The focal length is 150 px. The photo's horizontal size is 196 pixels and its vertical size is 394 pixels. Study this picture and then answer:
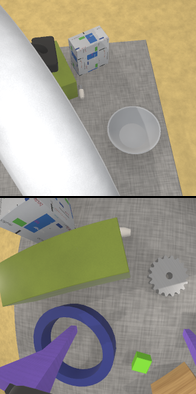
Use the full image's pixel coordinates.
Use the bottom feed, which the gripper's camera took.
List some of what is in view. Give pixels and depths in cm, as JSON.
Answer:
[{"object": "block", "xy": [64, 264], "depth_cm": 10.9}, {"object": "box", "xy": [34, 213], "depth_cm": 10.2}, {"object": "gear", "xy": [161, 279], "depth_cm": 13.5}, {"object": "cube", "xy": [141, 362], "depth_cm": 14.4}]

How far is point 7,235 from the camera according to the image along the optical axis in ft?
4.366

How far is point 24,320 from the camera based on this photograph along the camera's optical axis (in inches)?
7.72

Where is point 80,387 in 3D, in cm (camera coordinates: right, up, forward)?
(-3.2, -12.9, 18.4)

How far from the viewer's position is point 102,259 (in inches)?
4.04

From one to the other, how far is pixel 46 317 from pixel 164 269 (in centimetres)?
13.6

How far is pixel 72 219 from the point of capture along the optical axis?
165 millimetres

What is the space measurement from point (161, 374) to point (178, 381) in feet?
0.103

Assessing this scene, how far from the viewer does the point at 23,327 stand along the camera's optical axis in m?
0.197

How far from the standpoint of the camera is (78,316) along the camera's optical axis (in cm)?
15.0

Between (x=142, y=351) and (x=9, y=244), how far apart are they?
1.662 meters

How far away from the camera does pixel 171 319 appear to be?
0.494ft

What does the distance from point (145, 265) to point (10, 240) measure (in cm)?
163.8

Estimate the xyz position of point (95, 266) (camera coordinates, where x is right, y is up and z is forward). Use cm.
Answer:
(-0.2, 2.1, 10.4)

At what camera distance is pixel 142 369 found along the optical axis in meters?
0.144
